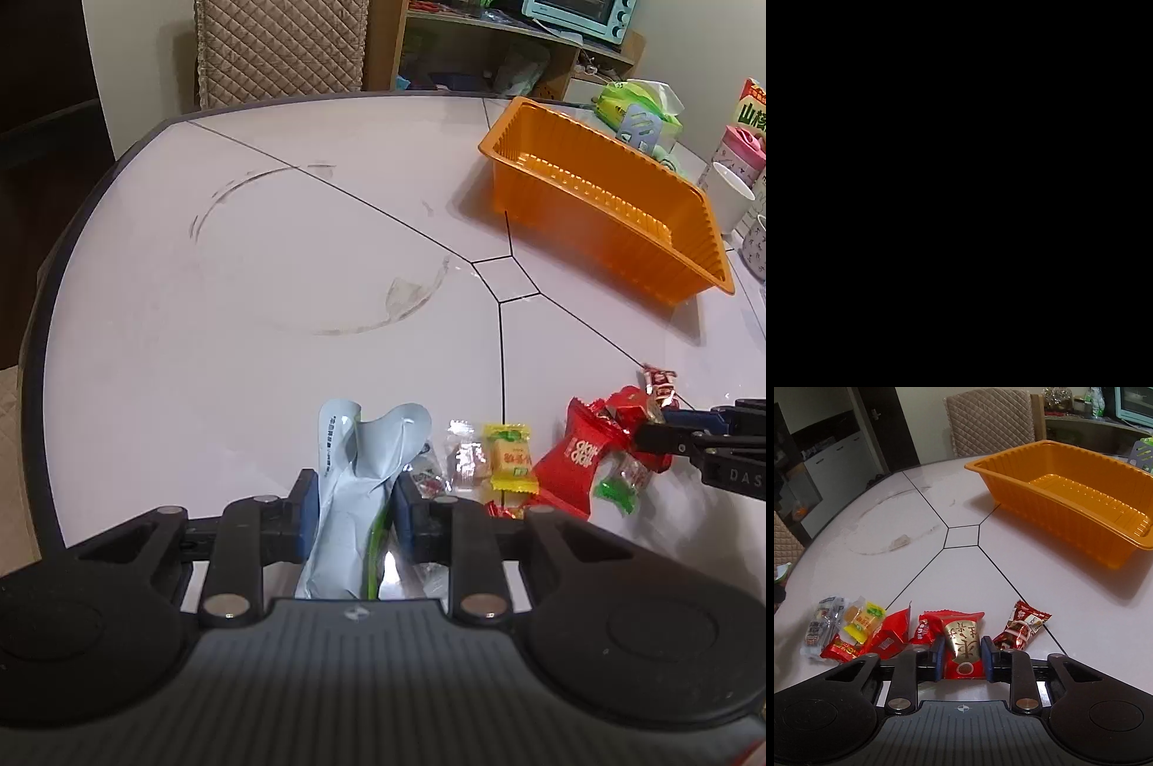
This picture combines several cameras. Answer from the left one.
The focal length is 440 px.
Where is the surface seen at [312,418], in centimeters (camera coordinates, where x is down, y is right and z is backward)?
(2.1, -4.3, -26.6)

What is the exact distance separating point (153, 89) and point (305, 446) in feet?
4.392

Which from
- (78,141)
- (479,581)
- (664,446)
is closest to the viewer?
(479,581)

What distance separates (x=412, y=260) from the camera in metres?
0.348

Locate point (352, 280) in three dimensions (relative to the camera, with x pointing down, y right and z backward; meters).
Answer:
(-0.078, -0.024, -0.328)

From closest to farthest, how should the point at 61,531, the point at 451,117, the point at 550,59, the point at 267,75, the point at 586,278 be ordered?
the point at 61,531 < the point at 586,278 < the point at 451,117 < the point at 267,75 < the point at 550,59

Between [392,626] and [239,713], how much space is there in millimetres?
26

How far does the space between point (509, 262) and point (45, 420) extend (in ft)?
1.273

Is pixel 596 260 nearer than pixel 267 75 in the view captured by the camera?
Yes

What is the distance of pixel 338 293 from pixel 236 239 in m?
0.103

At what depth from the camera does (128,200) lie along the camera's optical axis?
0.351m

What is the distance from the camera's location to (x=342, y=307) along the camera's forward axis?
313 millimetres

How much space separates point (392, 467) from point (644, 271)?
14.28 inches

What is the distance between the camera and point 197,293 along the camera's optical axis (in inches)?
11.90

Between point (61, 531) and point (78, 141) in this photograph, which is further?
point (78, 141)

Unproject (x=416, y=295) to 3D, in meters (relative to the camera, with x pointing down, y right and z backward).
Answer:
(-0.066, 0.026, -0.328)

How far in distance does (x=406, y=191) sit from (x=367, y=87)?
0.865 metres

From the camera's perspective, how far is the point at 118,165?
38.1 centimetres

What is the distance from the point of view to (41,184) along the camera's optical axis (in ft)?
4.787

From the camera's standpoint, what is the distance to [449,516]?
0.337ft

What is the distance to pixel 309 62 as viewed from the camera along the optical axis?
0.902 m

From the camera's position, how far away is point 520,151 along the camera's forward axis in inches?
18.71

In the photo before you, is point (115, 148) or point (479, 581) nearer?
point (479, 581)
